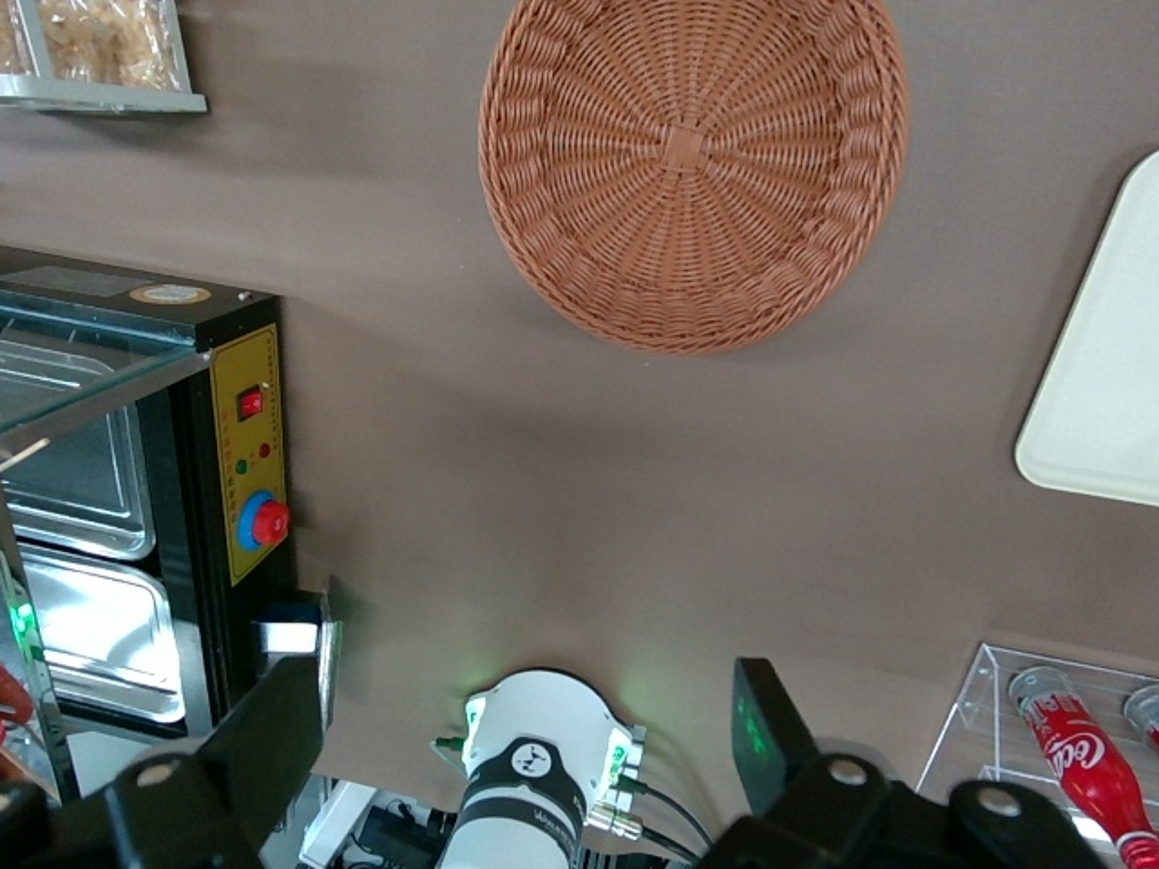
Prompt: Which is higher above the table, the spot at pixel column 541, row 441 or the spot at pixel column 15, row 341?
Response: the spot at pixel column 15, row 341

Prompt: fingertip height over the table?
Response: 18.1 inches

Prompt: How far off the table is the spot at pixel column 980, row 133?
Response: 0.0 inches

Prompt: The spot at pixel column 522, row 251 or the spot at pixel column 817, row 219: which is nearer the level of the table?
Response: the spot at pixel column 817, row 219

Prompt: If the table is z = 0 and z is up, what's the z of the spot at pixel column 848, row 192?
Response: 1.1 inches

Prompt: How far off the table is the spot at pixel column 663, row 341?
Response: 1.9 inches

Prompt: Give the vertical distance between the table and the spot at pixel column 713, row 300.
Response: 0.7 inches

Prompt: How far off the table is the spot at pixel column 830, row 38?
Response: 0.9 inches

